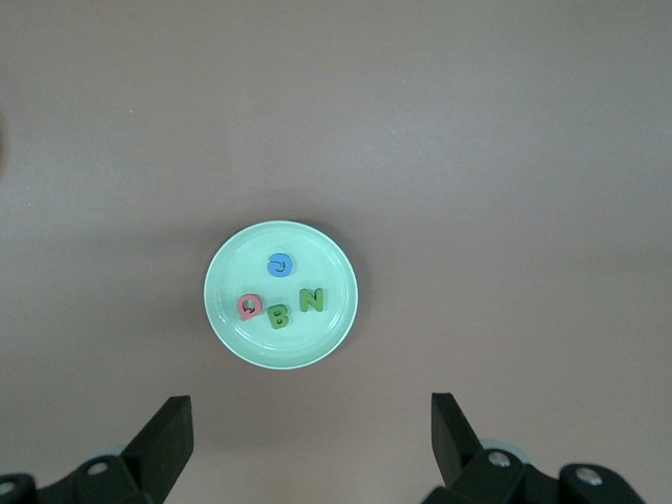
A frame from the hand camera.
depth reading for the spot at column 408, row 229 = 53.6 cm
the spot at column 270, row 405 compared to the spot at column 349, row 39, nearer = the spot at column 349, row 39
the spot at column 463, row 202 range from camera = 53.0 cm
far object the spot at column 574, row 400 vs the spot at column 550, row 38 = the spot at column 574, row 400
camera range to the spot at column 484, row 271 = 54.5 cm
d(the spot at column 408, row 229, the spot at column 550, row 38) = 29.1 cm
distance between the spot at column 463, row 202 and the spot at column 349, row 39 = 24.9 cm
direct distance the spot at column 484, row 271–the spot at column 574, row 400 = 23.8 cm
